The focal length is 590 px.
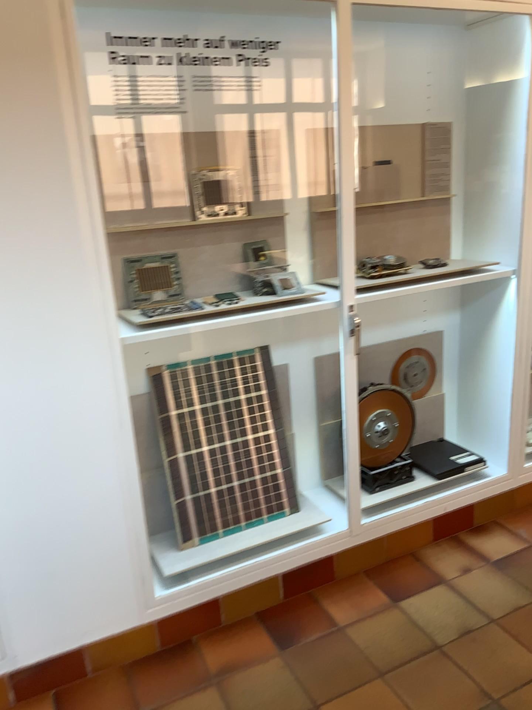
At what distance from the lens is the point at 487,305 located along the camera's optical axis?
2.71 meters

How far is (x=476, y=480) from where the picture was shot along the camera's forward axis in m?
2.73

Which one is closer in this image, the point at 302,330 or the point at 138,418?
the point at 138,418

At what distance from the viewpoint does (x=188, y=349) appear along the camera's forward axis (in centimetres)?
236

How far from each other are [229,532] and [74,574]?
0.65 metres

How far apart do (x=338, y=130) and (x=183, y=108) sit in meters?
0.57

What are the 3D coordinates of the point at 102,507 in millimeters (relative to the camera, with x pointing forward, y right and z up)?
(1915, -527, -520)

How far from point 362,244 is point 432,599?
1.46m

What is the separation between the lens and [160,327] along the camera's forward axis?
1957 millimetres

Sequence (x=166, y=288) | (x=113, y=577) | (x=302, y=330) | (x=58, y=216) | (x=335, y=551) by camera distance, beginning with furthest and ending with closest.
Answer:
(x=302, y=330) > (x=335, y=551) > (x=166, y=288) > (x=113, y=577) > (x=58, y=216)

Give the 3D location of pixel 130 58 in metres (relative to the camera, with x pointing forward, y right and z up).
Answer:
(2.00, -0.46, 0.98)

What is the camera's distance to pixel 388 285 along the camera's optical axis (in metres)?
2.30

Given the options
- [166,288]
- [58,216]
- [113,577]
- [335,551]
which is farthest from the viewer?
[335,551]

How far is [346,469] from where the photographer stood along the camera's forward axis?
91.9 inches

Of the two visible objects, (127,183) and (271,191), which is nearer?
(127,183)

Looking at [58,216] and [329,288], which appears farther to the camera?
[329,288]

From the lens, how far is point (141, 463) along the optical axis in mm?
2316

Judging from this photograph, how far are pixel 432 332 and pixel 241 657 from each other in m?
1.69

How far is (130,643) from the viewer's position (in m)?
2.06

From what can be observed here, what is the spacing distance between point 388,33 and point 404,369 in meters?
1.44

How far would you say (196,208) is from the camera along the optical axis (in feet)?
7.22

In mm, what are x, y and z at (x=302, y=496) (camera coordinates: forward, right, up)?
(2727, 172, -689)

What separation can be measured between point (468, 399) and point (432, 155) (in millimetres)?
1168
